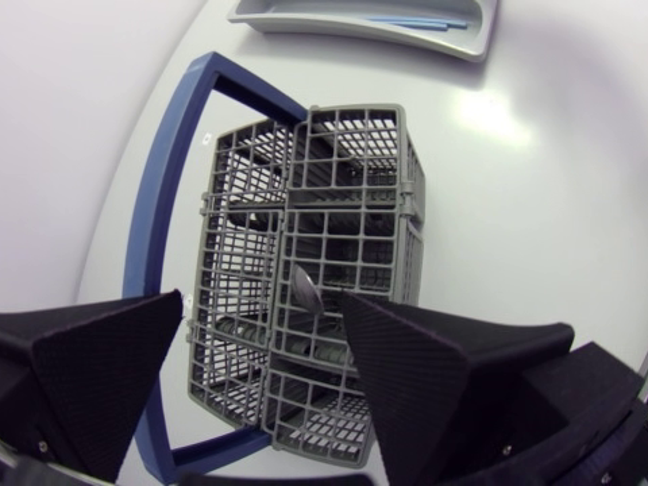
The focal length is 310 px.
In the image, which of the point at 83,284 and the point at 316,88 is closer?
the point at 316,88

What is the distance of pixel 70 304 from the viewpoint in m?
0.569

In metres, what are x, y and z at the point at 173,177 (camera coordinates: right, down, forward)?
(-0.053, -0.023, 0.097)

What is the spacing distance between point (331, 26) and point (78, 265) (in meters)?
0.721

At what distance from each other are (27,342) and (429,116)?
31.8 cm

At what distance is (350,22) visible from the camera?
0.264 metres

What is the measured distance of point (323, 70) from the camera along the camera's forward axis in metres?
0.330

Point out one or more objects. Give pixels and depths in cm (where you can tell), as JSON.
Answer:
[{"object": "metal spoon", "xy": [305, 292], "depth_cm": 17.2}, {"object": "blue handle", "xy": [149, 231], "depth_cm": 9.2}, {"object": "basket", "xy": [369, 176]}]

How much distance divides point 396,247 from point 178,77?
1.774ft

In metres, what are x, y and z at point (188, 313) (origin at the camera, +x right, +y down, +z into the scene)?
(-0.180, 0.099, 0.377)

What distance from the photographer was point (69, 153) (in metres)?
0.435

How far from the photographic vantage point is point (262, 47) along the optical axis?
38.1 centimetres

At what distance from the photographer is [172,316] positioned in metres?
0.089

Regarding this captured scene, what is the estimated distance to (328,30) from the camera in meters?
0.310

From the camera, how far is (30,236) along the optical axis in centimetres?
42.3

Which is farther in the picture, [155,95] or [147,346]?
[155,95]

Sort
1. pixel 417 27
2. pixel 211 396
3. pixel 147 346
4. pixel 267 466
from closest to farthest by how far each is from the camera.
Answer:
pixel 147 346, pixel 211 396, pixel 417 27, pixel 267 466

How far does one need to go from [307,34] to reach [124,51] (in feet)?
1.295
